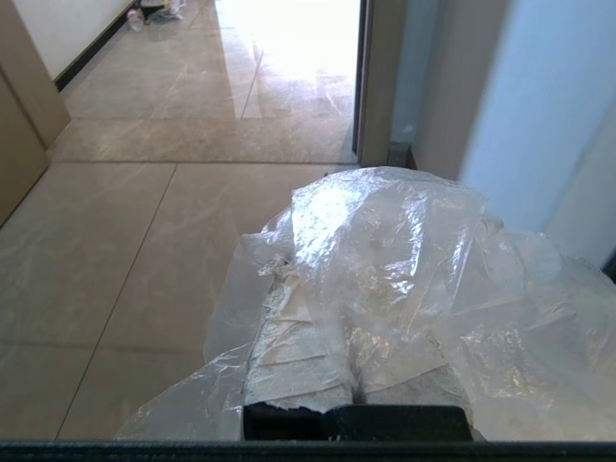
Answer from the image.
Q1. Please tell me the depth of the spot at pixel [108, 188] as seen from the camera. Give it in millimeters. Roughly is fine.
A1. 1172 mm

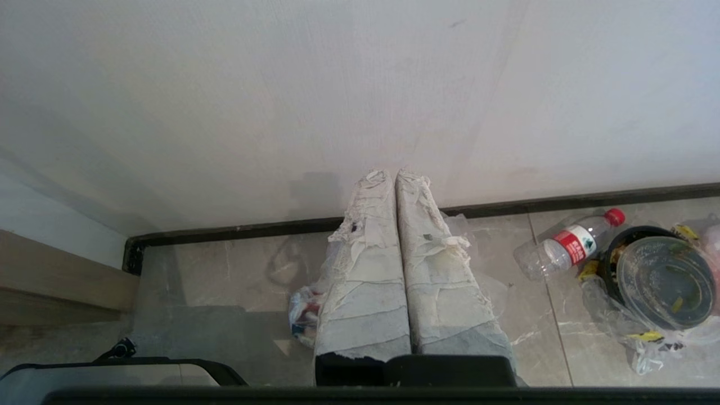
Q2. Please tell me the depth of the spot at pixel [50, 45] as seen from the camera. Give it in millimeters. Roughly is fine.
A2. 318 mm

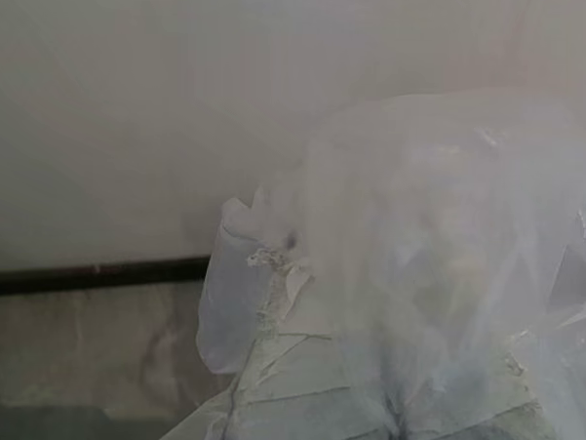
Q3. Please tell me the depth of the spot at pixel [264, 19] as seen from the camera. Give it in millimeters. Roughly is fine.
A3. 412 mm

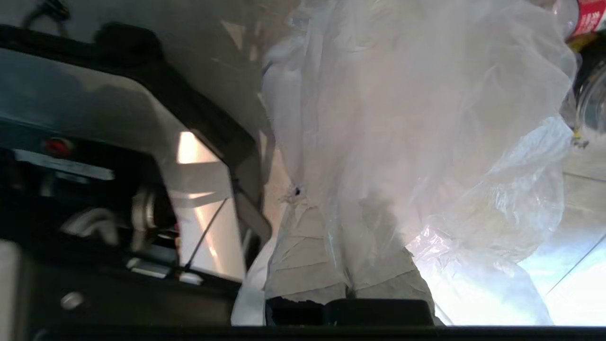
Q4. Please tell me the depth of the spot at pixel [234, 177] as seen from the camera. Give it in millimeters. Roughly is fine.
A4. 445 mm

